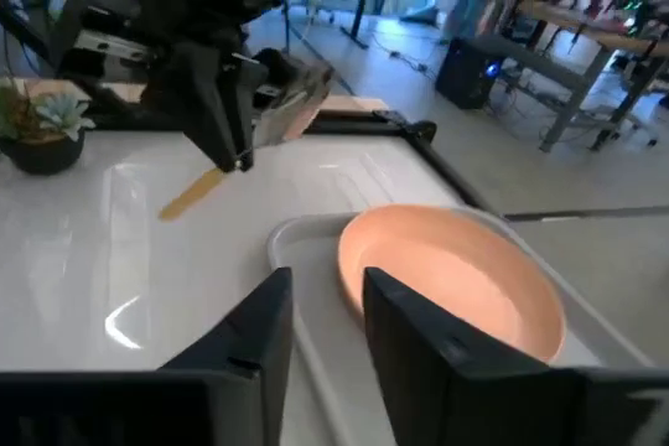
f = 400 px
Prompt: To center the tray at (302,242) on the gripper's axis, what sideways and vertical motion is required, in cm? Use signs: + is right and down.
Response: -0.7, 14.2

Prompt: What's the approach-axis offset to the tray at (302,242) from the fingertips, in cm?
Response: 35.7

